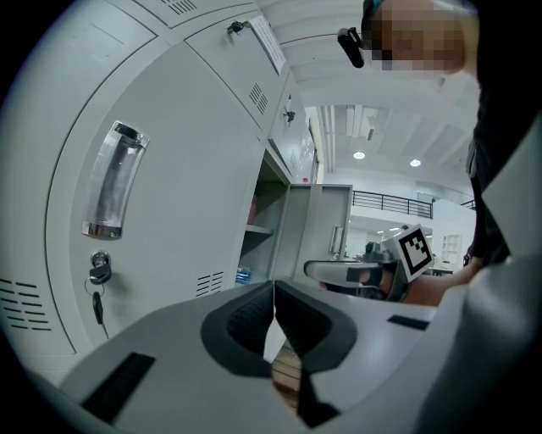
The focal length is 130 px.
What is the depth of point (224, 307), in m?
0.064
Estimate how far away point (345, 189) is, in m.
0.426
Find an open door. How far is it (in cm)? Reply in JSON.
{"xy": [327, 229], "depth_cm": 43.8}
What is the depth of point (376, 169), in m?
4.888
